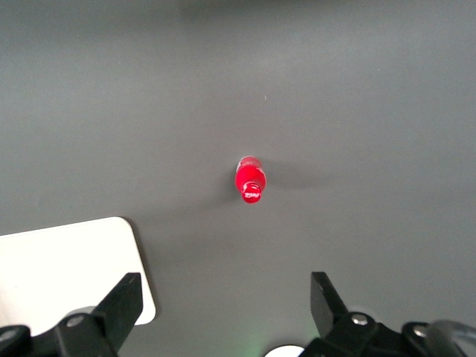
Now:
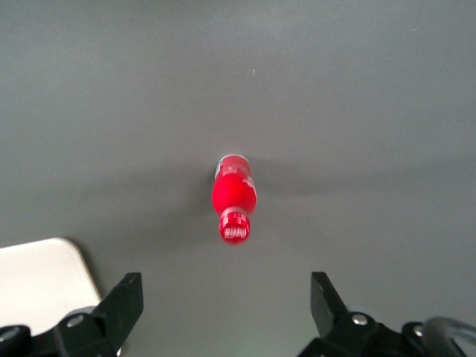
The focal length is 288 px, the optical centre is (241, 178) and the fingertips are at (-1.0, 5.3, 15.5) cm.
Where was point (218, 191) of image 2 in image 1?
[239, 174]
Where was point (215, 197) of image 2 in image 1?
[238, 179]
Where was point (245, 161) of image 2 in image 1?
[259, 160]
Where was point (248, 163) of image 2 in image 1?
[260, 162]
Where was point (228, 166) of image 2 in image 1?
[246, 162]
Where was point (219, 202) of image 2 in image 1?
[240, 179]
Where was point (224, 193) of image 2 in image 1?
[243, 175]
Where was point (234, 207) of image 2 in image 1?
[250, 181]
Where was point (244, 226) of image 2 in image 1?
[257, 192]
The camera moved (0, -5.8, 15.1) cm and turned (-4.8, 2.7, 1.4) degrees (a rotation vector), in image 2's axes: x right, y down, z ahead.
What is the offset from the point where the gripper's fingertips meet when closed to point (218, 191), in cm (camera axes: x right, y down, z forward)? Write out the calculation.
Same point in image 1: (239, 174)
Lens distortion: small
Without the rotation = (239, 174) rotated by (4.8, -2.7, -1.4) degrees = (225, 150)
Shift in y = 150 - 191 = -41 px
Pixels from centre = 150 - 178 = -28 px
Depth = (focal length * move down - pixels from centre * move ahead) / shift = (288 * (-5.8) - (-28) * 15.1) / (-41) = (-1670.4 - (-422.8)) / (-41) = -1247.6 / (-41) = 30.4 cm
Right of the camera = (x - centre x) * depth / focal length = (218 - 241) * 30.4 / 288 = -2.4 cm
Down from the camera = (y - centre y) * depth / focal length = (191 - 178) * 30.4 / 288 = 1.4 cm
Offset = (right, down, depth) - fingertips = (-2.4, 1.4, 30.4) - (-1.0, 5.3, 15.5) = (-1.4, -3.9, 14.9) cm
Between the fingers? no
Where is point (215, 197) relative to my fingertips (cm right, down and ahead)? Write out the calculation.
Same point in image 1: (238, 179)
Lens distortion: small
Without the rotation = (238, 179) rotated by (4.8, -2.7, -1.4) degrees = (224, 155)
Shift in y = 155 - 197 = -42 px
Pixels from centre = 155 - 178 = -23 px
Depth = (focal length * move down - pixels from centre * move ahead) / shift = (288 * (-5.8) - (-23) * 15.1) / (-42) = (-1670.4 - (-347.3)) / (-42) = -1323.1 / (-42) = 31.5 cm
Right of the camera = (x - centre x) * depth / focal length = (215 - 241) * 31.5 / 288 = -2.8 cm
Down from the camera = (y - centre y) * depth / focal length = (197 - 178) * 31.5 / 288 = 2.1 cm
Offset = (right, down, depth) - fingertips = (-2.8, 2.1, 31.5) - (-1.0, 5.3, 15.5) = (-1.8, -3.2, 16.0) cm
Between the fingers? no
